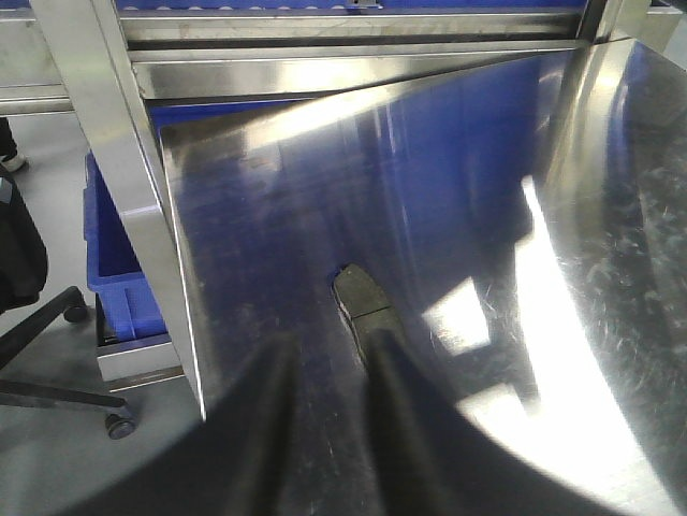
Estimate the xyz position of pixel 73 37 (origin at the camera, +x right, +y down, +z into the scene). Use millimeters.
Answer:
(-226, -174, 473)

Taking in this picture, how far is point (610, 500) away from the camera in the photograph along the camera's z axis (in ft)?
0.964

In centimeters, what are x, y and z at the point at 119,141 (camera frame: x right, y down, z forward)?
(-21.9, -9.7, 55.7)

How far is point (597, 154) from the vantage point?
20.52 inches

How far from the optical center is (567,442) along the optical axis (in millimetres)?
318

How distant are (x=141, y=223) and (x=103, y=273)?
9.25 inches

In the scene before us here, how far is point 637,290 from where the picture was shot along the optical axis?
0.396m

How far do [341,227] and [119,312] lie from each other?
540 millimetres

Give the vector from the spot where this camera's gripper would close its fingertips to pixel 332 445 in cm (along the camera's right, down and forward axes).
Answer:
(0.1, 8.9, 17.9)

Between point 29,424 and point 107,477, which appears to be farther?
point 29,424

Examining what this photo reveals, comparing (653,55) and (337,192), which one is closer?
(337,192)

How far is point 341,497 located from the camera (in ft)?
0.933

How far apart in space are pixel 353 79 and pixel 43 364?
1096 millimetres

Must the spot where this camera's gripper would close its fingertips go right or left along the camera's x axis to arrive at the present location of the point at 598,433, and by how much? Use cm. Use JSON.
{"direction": "right", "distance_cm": 16.1}

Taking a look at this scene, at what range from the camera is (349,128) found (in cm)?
56.6

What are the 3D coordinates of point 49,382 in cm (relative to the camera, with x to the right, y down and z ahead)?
(-65.0, 34.3, 124.5)

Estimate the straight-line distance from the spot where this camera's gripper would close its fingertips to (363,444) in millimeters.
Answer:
202

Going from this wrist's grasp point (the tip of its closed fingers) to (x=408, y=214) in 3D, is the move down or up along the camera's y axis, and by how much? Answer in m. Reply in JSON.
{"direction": "up", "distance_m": 0.048}

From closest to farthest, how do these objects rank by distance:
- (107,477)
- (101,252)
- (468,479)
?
1. (468,479)
2. (101,252)
3. (107,477)

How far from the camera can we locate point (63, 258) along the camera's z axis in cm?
160.3

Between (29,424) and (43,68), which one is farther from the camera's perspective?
(29,424)

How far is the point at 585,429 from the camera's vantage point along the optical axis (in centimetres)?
32.2

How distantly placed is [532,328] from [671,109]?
362 millimetres

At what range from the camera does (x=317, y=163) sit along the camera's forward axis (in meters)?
0.523

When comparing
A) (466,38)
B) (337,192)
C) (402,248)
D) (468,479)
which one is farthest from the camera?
(466,38)

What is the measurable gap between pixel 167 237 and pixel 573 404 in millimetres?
483

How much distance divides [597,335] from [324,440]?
204 millimetres
